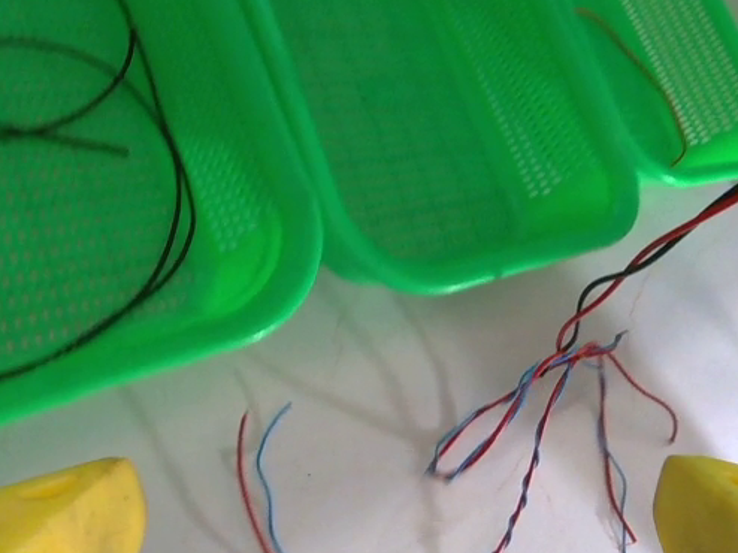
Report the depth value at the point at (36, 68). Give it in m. approximately 0.364 meters
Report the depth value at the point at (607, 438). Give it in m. approximately 0.463 meters
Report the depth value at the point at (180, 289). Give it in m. approximately 0.358 meters
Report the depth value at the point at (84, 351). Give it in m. approximately 0.324 meters
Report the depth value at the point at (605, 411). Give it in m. approximately 0.472 meters
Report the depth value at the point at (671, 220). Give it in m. approximately 0.598 meters
